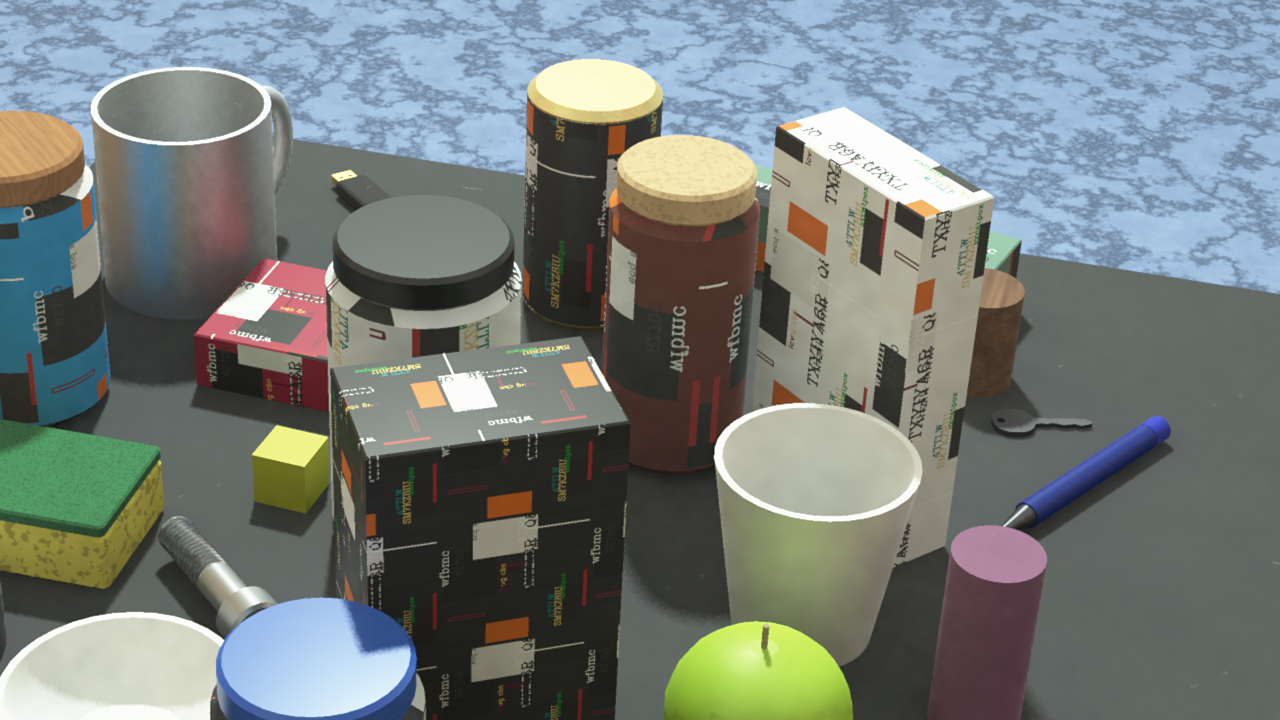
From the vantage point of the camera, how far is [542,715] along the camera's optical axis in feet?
2.911

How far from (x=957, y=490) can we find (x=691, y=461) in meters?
0.123

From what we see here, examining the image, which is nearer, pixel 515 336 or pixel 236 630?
pixel 236 630

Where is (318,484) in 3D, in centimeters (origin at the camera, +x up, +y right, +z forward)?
(-5.5, -14.3, 104.7)

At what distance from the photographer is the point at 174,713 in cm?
91.7

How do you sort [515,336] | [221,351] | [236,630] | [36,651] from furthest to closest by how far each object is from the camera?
[221,351]
[515,336]
[36,651]
[236,630]

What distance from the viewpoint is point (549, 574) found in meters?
0.853

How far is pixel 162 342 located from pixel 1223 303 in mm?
546

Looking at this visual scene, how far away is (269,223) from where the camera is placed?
1.183m

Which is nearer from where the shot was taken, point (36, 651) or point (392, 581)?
point (392, 581)

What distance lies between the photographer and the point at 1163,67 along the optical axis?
12.259 ft

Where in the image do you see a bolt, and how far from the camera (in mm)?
(212, 575), 968 mm

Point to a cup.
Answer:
(809, 553)

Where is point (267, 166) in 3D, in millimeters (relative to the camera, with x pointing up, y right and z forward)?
(96, -184, 1166)

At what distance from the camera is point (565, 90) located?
113.5 cm

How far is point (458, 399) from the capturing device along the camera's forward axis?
0.835 meters

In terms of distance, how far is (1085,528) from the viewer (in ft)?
3.469

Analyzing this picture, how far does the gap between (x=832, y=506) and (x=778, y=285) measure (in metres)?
0.102

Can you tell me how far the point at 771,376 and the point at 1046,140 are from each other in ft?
8.296
